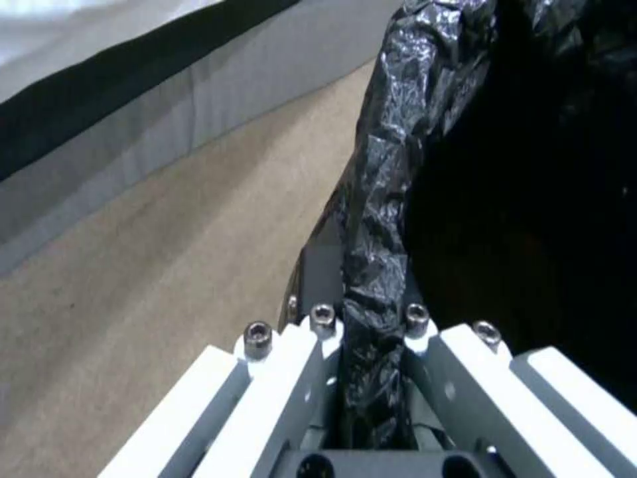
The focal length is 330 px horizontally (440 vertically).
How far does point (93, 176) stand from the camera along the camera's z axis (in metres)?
0.48

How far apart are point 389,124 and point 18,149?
0.35 meters

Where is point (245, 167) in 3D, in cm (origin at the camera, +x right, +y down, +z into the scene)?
(-14.7, -10.7, 65.0)

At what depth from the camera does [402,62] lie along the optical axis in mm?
124

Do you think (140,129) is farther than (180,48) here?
Yes

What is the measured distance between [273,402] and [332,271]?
45 mm

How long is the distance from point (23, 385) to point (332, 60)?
2.440ft

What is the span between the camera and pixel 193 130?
1.963 ft

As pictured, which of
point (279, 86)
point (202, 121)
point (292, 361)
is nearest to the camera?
point (292, 361)

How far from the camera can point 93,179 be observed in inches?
19.21

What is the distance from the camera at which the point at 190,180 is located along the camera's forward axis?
1.973 ft

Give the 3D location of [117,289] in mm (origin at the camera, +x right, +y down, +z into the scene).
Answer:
(-295, 56, 472)

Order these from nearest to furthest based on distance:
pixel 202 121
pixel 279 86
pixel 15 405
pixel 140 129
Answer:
pixel 15 405
pixel 140 129
pixel 202 121
pixel 279 86

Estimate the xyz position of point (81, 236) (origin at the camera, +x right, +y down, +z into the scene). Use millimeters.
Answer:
(-366, -3, 496)

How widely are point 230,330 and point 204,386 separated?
0.43 meters

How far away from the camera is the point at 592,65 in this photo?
17.2 centimetres

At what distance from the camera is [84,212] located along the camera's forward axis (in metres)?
0.50

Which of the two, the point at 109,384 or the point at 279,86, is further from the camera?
the point at 279,86

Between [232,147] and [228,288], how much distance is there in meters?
0.25

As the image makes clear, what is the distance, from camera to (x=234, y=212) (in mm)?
591

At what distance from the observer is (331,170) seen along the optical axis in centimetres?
70.5

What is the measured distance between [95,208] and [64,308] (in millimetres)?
131
